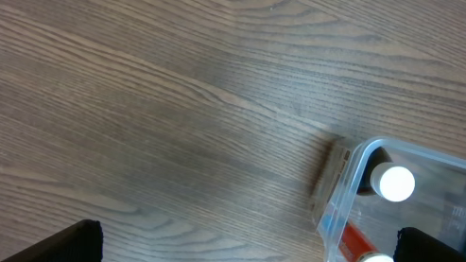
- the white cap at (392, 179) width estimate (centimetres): 3.3
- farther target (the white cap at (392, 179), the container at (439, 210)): container
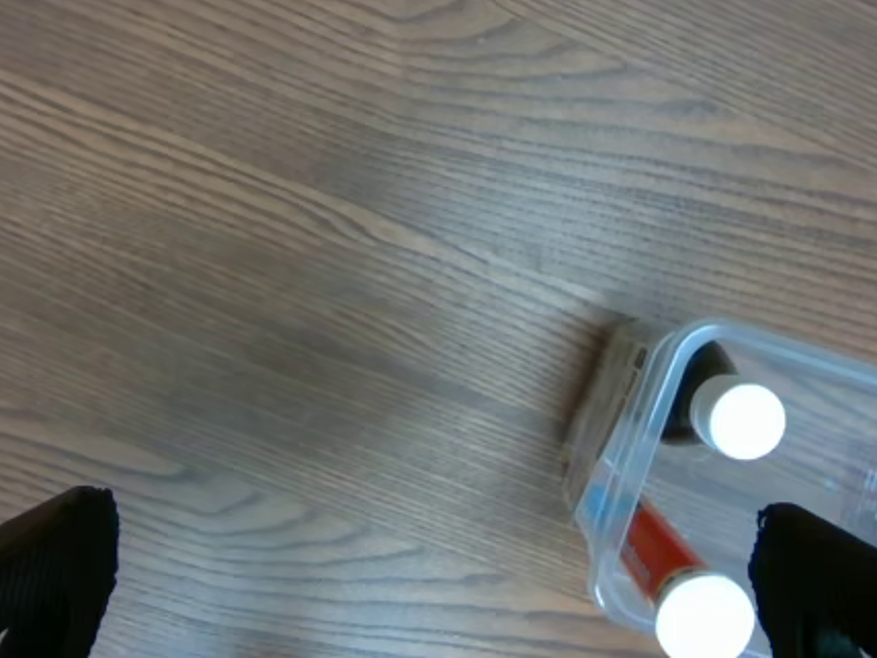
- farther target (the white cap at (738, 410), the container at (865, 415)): container
